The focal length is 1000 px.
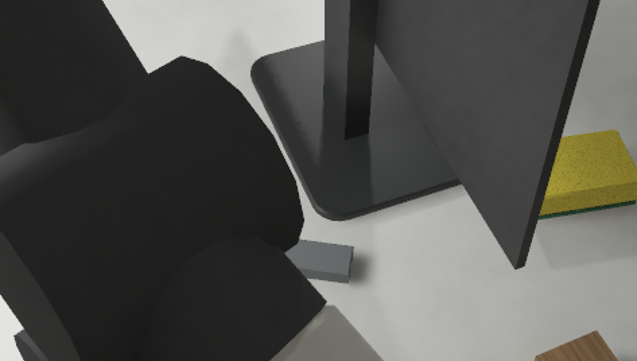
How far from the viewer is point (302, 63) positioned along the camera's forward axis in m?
1.004

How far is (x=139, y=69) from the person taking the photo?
0.369 meters

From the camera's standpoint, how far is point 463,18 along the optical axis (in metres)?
0.669

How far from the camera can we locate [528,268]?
2.826 ft

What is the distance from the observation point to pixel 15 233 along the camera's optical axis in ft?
1.020

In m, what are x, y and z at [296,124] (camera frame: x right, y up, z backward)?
(-0.021, 0.053, -0.952)

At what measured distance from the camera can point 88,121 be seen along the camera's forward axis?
342 millimetres

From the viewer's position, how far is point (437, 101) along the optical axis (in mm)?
761

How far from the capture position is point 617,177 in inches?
34.76

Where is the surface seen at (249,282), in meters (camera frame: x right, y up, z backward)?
(-0.023, -0.034, -0.338)

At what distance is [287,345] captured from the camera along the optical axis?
336mm

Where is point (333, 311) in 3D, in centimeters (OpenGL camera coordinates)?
(0.5, -4.6, -35.4)
